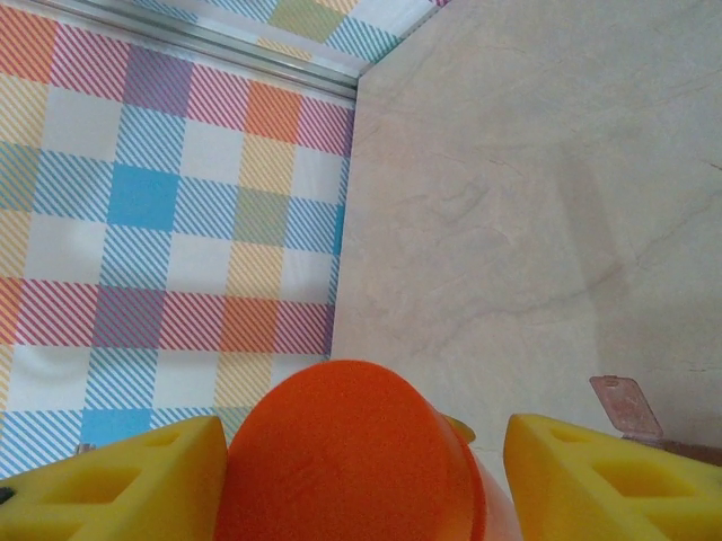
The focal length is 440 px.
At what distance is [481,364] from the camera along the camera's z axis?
0.402 m

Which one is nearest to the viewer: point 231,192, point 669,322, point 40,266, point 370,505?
point 370,505

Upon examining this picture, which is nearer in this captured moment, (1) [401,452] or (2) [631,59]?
(1) [401,452]

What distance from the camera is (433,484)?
74 millimetres

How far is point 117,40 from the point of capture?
0.625m

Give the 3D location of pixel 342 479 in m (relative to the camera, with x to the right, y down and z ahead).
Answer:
(-0.002, 0.037, 0.079)

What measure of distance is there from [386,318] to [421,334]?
0.255 feet

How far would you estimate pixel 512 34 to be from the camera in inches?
16.22

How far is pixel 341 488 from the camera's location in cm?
7.8

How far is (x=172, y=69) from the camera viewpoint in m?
0.658

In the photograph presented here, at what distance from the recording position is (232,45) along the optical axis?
67.5 centimetres

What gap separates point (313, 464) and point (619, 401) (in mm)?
232

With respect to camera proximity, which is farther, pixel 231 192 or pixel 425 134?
pixel 231 192

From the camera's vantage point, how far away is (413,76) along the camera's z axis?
1.869ft

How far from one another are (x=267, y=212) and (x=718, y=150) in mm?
590

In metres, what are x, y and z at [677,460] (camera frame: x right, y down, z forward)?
(0.051, 0.030, 0.069)

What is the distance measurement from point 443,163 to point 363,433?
443 millimetres

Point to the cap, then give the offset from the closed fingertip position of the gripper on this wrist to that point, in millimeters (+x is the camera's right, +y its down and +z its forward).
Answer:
(345,450), offset (-3, -2, -11)
